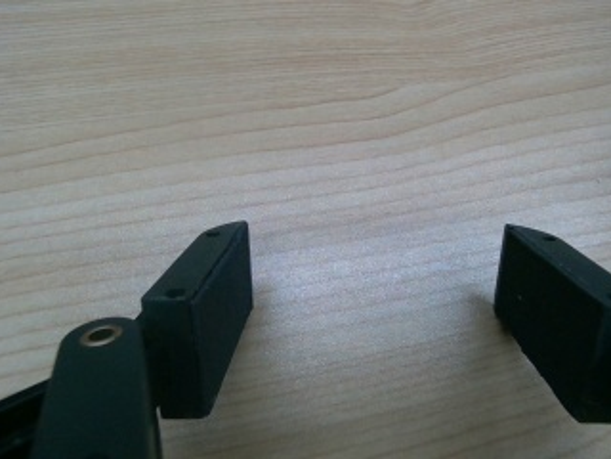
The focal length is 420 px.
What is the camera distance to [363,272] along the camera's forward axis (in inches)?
4.41

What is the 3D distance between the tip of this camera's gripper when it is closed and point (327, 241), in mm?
13

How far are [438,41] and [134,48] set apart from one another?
0.383 ft

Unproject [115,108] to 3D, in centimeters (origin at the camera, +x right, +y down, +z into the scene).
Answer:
(-6.5, -4.2, 14.7)

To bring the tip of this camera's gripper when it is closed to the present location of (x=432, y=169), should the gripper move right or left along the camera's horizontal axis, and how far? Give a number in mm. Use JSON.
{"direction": "right", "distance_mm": 22}

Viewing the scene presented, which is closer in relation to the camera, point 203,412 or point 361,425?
point 203,412

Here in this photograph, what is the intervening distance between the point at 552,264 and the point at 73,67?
170 mm

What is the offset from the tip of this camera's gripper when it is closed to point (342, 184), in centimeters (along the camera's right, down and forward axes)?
(-0.7, -2.1, 1.4)

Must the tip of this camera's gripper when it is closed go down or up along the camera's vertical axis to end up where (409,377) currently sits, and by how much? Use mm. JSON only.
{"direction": "down", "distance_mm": 28}

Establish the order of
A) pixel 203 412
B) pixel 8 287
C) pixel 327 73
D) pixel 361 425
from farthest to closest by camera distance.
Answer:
1. pixel 327 73
2. pixel 8 287
3. pixel 361 425
4. pixel 203 412

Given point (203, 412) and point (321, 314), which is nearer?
point (203, 412)

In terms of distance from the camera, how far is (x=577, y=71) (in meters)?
0.146

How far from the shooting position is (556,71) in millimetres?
146

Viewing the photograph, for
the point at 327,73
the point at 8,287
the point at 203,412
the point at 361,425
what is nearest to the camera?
the point at 203,412

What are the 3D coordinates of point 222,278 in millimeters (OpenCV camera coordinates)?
(-15, 9, 79)

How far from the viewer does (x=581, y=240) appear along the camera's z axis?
11.2 centimetres

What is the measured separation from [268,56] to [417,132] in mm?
64

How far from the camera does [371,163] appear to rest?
130 mm

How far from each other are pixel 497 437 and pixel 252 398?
5.7 centimetres

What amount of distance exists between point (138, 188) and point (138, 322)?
0.230 ft

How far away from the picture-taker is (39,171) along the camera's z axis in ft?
0.443

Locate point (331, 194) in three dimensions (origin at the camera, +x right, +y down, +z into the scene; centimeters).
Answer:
(0.8, -1.1, 12.5)

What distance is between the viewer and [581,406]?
0.062 meters

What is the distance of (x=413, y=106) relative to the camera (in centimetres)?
14.1

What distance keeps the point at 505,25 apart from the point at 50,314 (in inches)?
7.32

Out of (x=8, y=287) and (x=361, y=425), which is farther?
(x=8, y=287)

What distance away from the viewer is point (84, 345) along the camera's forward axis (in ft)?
0.215
